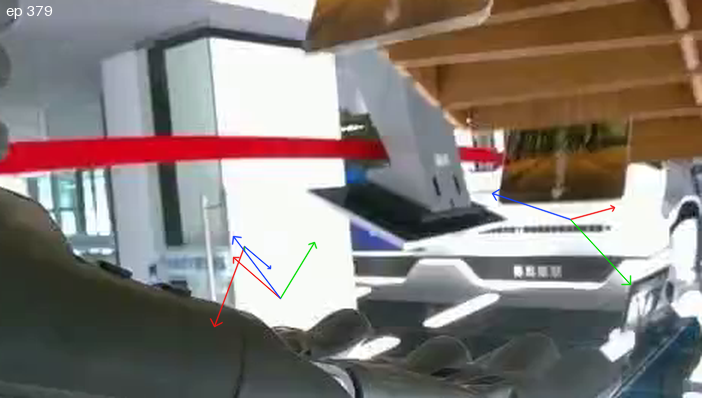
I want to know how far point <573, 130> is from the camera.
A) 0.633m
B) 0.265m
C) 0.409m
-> B
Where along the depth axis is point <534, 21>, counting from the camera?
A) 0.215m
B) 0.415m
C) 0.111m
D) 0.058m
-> A
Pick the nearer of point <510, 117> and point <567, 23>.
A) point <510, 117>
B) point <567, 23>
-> B
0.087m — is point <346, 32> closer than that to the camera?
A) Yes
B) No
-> B
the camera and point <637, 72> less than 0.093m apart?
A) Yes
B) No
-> B
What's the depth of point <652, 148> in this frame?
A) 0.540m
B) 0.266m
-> B
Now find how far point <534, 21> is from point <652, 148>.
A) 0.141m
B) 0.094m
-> B
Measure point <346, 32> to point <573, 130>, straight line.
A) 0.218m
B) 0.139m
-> B
